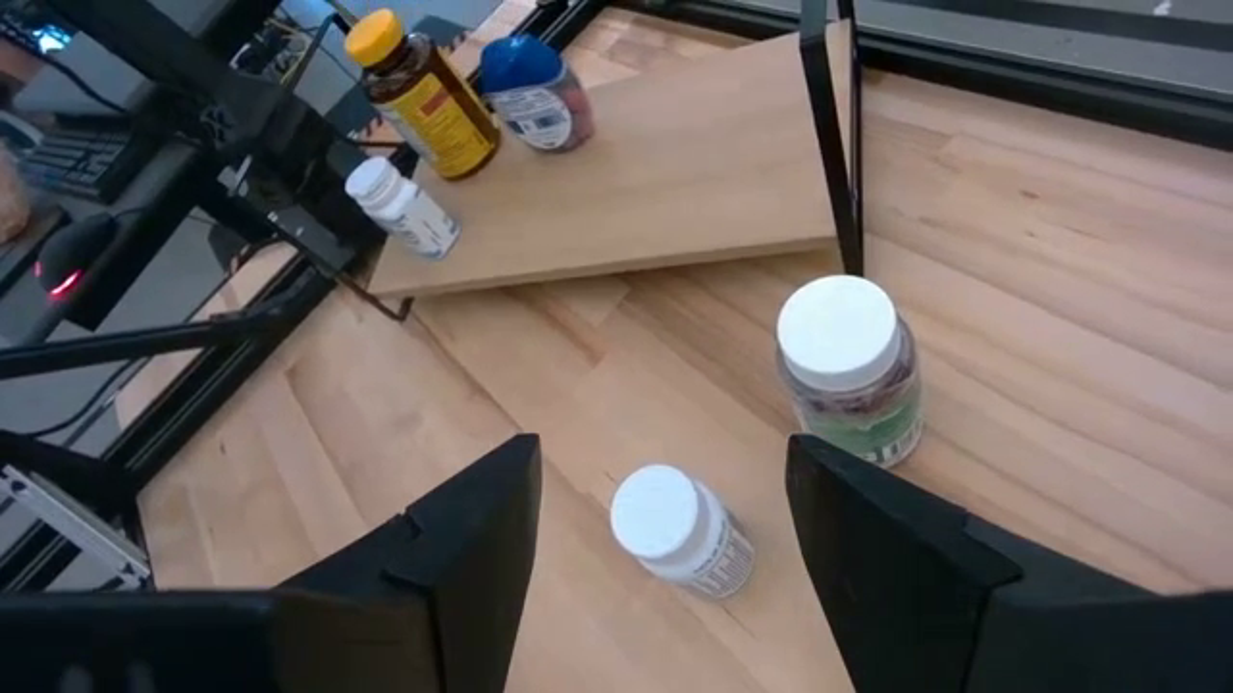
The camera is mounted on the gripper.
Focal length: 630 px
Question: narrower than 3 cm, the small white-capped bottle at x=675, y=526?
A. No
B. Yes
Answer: A

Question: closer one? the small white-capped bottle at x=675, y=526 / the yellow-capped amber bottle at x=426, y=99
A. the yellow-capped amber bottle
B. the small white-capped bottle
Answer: B

